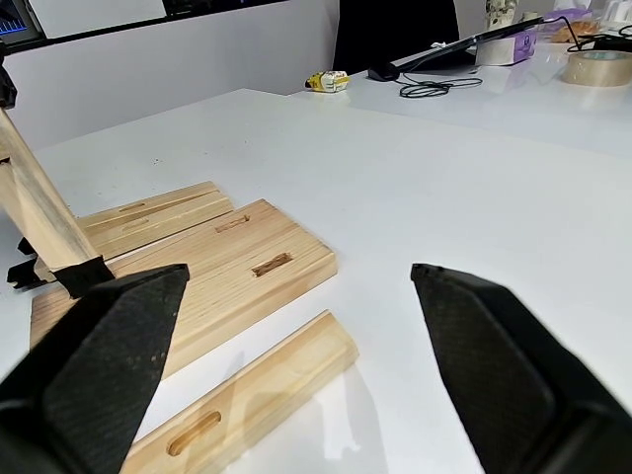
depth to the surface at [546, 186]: 13.0 inches
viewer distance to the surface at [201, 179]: 18.4 inches
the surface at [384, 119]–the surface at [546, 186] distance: 12.6 inches
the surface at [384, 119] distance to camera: 22.3 inches
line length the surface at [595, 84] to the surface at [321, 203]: 24.8 inches
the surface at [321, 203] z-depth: 14.4 inches
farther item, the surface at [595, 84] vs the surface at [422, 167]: The surface at [595, 84]
